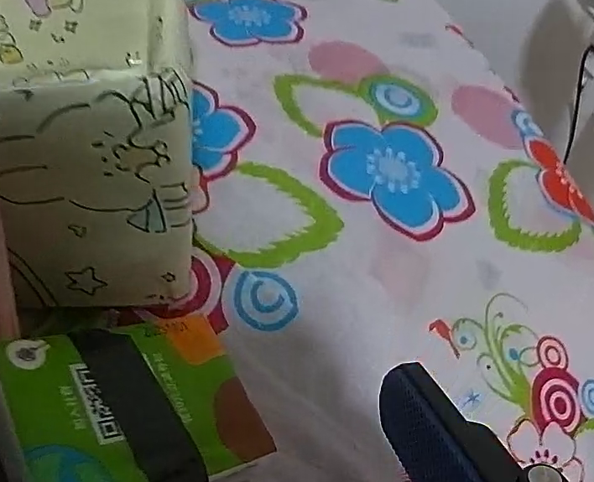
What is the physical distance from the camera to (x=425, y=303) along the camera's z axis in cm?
20.7

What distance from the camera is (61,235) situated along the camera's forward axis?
0.145 m

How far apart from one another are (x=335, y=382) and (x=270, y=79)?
0.611ft

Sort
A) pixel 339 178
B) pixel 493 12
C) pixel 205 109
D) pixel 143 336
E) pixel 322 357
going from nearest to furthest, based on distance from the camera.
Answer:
pixel 143 336 < pixel 322 357 < pixel 339 178 < pixel 205 109 < pixel 493 12

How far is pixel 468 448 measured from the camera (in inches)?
3.34

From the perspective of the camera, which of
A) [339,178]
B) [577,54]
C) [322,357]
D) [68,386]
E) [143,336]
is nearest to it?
[68,386]

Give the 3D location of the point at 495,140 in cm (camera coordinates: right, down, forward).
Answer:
(12.1, -5.7, 29.0)

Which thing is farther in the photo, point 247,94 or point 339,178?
point 247,94

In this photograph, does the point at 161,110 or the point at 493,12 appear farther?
the point at 493,12

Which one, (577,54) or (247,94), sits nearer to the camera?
(247,94)

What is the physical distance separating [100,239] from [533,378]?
0.174 m

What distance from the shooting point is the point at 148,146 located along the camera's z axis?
0.127 metres

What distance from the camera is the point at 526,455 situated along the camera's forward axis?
0.170m

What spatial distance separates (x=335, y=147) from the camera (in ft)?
0.855

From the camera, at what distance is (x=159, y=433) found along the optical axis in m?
0.122

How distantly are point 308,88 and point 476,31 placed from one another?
19.23 inches

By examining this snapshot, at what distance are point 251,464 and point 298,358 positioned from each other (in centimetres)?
5.2

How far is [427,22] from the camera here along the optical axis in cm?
38.4

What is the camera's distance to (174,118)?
4.86 inches

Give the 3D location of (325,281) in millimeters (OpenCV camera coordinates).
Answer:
(12, 16, 206)

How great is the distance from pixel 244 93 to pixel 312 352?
15.9 centimetres

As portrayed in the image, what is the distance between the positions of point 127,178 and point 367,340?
10.8 centimetres

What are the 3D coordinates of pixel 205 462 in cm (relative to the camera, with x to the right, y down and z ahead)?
(-2.1, 5.8, 12.5)
